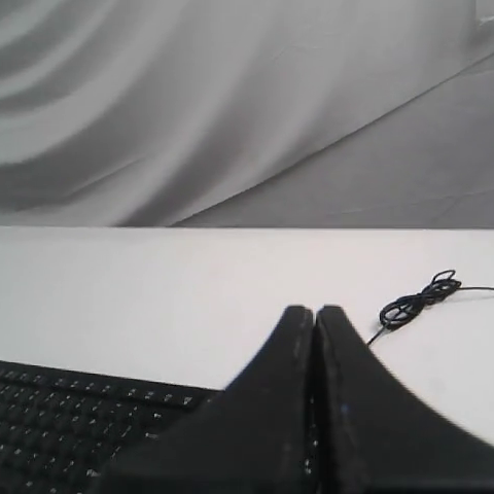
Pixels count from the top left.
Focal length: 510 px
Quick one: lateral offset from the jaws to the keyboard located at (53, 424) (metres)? left by 0.210 m
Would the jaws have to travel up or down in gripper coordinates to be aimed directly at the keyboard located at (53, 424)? down
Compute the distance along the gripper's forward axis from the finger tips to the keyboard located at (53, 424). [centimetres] approximately 24.3 cm
